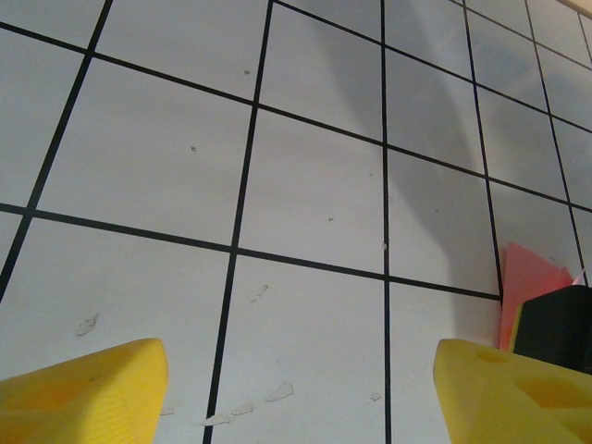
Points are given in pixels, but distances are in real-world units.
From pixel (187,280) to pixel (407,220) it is 153 millimetres.
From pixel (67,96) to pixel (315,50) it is 172 millimetres.
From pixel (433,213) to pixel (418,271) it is 49 millimetres.
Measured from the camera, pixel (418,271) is 245 millimetres away.
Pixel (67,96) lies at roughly 196 millimetres from the camera.
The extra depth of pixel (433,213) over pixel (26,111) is 80 millimetres.
